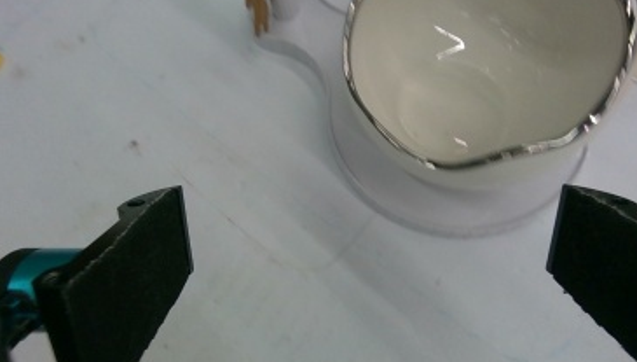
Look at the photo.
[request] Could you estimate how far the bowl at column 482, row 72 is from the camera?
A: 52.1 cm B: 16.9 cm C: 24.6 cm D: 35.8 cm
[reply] C
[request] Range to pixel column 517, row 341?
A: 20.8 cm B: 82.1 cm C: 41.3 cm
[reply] A
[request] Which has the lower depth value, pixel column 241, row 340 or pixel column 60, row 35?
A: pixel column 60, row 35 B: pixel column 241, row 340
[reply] B
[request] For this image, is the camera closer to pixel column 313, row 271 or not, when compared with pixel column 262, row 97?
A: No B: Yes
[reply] B
